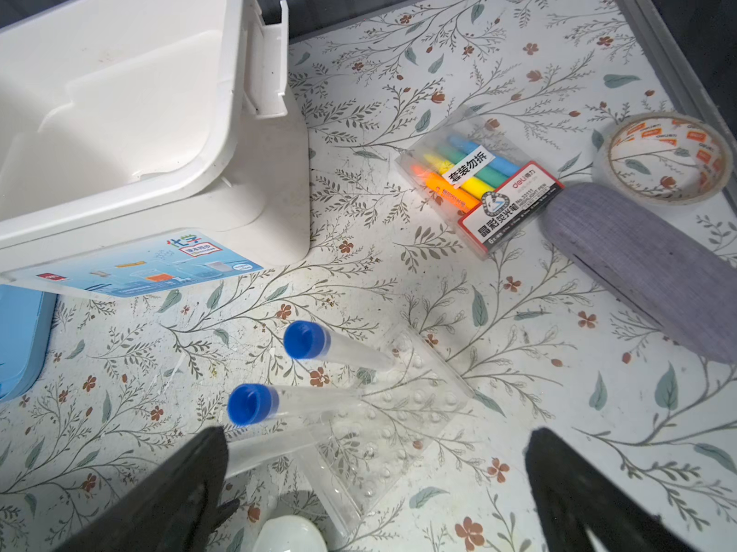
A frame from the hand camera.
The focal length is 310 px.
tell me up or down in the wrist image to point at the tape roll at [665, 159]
Up, in its own frame.
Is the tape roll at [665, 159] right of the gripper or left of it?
Should be right.
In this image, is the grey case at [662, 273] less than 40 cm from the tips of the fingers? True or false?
True.
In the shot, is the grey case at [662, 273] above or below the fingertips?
In the shot, the grey case at [662, 273] is above the fingertips.
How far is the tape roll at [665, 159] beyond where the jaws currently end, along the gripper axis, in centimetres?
22.9 cm more.
